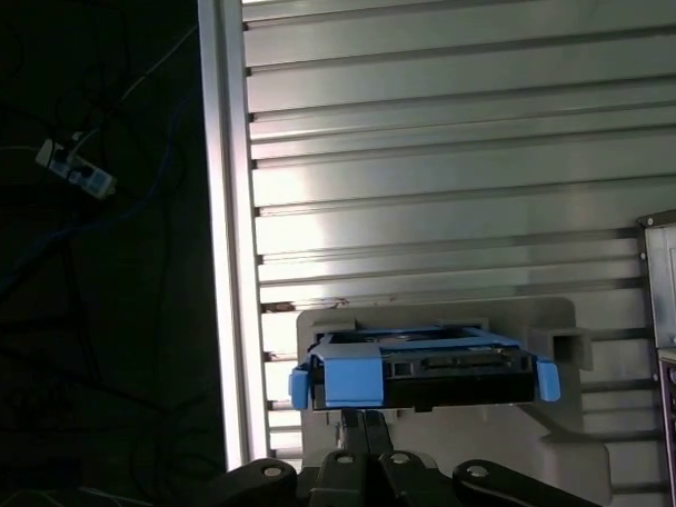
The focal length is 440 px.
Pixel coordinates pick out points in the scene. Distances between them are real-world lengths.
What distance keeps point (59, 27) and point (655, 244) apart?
1523 mm

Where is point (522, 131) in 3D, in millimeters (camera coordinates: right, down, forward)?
(148, -98, 357)

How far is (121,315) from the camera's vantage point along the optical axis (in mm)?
1197

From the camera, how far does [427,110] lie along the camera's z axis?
1.187 ft

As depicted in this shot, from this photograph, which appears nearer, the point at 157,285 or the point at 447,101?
the point at 447,101

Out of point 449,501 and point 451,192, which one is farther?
point 451,192

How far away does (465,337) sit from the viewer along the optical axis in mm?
266

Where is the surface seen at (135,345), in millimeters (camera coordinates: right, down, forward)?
(-560, 253, 1192)

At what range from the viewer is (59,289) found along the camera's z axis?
1204 mm

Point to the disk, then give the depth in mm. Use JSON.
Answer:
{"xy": [420, 374], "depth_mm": 198}

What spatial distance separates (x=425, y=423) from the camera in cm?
34.1

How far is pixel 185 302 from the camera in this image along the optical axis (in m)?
1.193

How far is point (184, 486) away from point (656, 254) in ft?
4.094

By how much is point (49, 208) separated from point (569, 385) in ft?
4.379

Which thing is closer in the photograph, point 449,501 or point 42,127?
point 449,501

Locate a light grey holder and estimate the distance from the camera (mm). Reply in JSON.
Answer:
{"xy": [559, 429], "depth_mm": 224}

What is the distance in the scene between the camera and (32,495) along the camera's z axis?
3.900 ft

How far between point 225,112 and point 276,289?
0.514 feet

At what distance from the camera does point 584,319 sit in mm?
347
